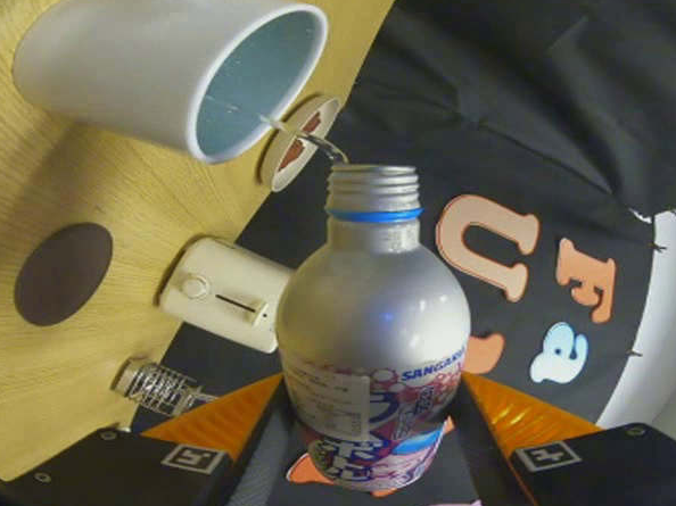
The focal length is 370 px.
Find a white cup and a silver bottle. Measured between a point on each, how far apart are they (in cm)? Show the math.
White cup: at (156, 58), depth ≈ 6.8 cm
Silver bottle: at (374, 303), depth ≈ 10.0 cm
Gap in the image plane ≈ 8.7 cm
Depth gap = 10.0 − 6.8 = 3.2 cm
Straight-line distance = √(gap in the image plane² + depth gap²) = √(8.7² + 3.2²) = 9.3 cm
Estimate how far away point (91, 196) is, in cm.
19.0
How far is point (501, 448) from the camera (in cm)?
8.3
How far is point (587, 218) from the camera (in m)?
1.00
